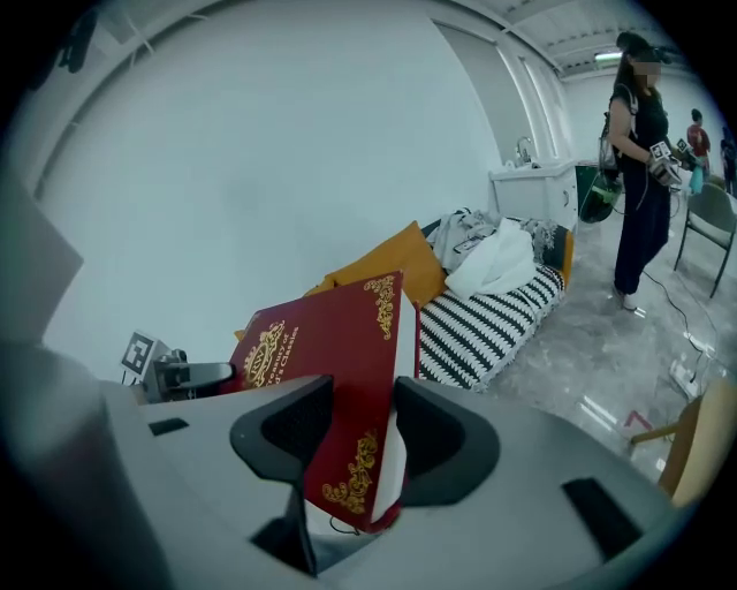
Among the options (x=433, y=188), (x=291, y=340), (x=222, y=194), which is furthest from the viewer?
(x=433, y=188)

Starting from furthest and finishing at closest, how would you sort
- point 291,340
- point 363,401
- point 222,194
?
point 222,194 → point 291,340 → point 363,401

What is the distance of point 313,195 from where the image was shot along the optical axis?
0.726 meters

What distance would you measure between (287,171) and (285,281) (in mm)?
523

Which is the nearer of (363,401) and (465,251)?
(363,401)

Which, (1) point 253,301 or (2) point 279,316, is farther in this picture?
(1) point 253,301

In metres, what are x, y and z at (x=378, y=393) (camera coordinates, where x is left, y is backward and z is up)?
(-0.005, -0.098, -0.061)

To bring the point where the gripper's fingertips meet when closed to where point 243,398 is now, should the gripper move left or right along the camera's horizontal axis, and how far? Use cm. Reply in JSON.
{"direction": "left", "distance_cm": 5.0}

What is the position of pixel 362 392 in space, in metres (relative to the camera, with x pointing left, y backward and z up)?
(0.005, -0.101, -0.062)

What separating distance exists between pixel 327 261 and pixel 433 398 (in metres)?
0.839

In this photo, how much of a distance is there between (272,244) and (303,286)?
0.251 meters

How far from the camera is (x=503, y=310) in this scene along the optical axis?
23.54 inches

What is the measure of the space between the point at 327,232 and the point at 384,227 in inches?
11.77

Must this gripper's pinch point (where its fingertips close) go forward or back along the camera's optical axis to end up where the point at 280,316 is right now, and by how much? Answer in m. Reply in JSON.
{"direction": "forward", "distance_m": 0.064}

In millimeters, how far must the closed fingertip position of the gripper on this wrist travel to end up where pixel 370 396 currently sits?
16

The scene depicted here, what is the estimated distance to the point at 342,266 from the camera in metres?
0.880

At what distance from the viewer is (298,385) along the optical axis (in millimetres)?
83

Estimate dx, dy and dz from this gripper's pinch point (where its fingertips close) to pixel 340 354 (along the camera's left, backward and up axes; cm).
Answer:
(1.4, -1.2, 1.0)

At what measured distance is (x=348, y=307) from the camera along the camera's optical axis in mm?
136

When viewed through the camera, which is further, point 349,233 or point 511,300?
point 349,233

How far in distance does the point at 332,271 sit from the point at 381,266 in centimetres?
26.2

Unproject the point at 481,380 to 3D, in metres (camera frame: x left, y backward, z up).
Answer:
(-0.368, -0.476, -0.285)

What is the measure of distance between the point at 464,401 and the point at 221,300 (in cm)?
101.4

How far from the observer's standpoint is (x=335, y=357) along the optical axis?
0.391 ft

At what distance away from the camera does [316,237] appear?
79.3 centimetres

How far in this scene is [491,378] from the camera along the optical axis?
1.592ft

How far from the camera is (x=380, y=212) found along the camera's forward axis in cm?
85.9
